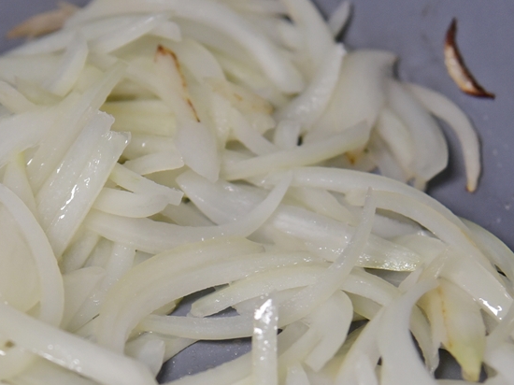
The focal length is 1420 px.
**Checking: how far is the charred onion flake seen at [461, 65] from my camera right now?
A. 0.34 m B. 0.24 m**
A

